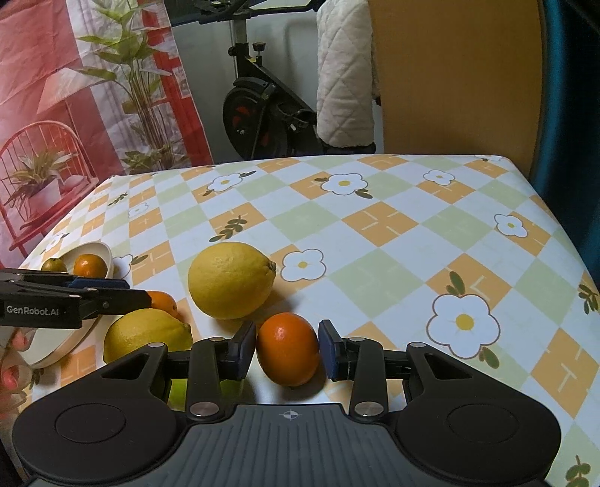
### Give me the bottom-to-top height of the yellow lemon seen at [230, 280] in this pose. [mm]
53

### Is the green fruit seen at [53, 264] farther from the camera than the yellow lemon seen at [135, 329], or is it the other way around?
green fruit

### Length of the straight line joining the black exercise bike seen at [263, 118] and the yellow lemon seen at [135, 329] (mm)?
1176

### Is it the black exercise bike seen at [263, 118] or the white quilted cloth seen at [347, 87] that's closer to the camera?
white quilted cloth

